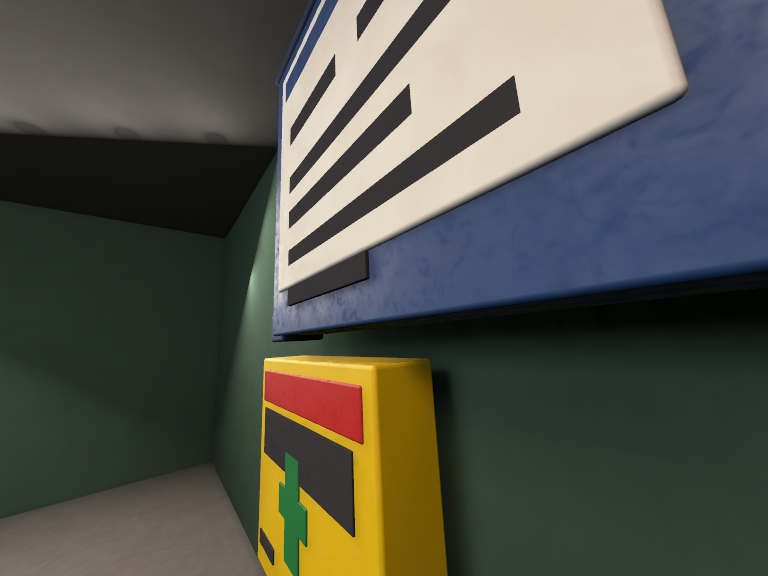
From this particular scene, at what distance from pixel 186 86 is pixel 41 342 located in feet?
9.158

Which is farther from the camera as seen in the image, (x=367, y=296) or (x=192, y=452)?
(x=192, y=452)

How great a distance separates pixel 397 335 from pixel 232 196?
254.8 cm

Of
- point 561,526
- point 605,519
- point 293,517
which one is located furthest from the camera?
point 293,517

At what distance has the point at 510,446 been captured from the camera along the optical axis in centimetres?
55.2

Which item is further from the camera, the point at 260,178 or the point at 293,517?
the point at 260,178

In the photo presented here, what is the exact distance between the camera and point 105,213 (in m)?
2.817

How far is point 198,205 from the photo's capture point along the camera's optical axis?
275.3cm

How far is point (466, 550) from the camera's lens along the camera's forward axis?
60.7 cm

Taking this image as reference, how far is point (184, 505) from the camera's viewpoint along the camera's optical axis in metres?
2.260

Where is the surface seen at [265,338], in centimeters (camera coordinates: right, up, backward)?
(-82.7, -35.2, -189.4)

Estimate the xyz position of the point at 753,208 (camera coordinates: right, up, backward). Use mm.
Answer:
(263, 57, -193)

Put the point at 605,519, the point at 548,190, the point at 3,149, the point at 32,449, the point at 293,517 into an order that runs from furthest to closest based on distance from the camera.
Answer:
the point at 32,449 → the point at 3,149 → the point at 293,517 → the point at 605,519 → the point at 548,190

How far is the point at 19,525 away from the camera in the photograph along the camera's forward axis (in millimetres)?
2103

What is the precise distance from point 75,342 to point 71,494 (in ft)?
4.448

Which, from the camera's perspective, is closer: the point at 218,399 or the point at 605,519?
the point at 605,519

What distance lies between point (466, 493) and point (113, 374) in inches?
143.18

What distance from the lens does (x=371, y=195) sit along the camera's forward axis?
552 millimetres

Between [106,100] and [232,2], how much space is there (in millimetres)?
1050

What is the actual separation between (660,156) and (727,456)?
0.398 meters

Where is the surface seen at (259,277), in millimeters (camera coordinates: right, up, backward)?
(-984, 83, -2145)

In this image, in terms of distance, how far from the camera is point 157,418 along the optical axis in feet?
9.486

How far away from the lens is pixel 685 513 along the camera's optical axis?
36.7 centimetres
